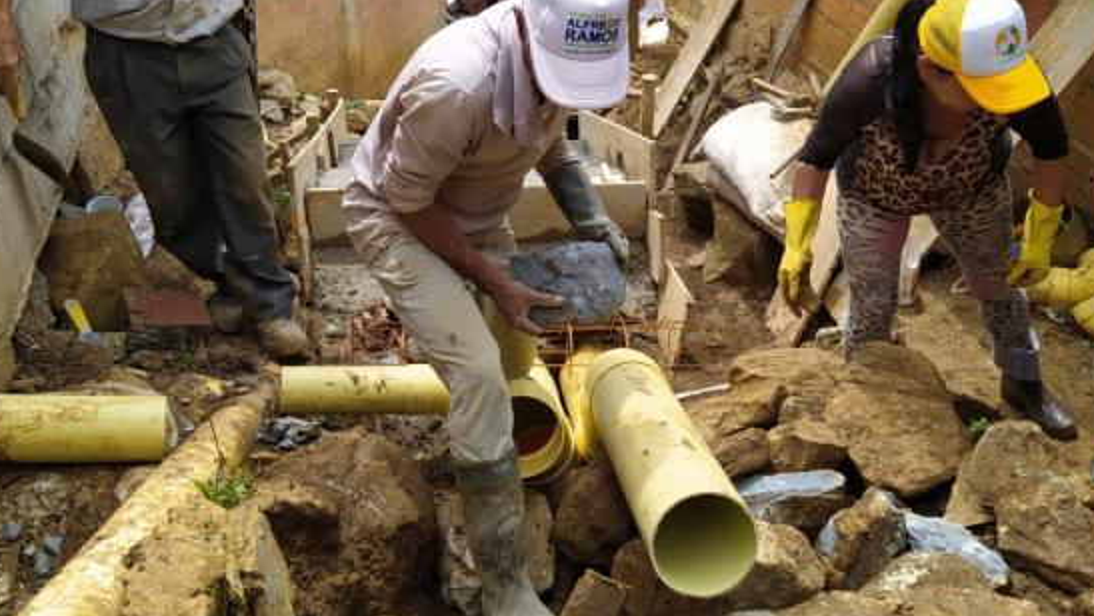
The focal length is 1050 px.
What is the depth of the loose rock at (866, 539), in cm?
287.1
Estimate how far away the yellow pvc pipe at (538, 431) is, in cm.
330.5
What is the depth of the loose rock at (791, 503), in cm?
304.3
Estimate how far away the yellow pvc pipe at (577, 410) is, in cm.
337.3
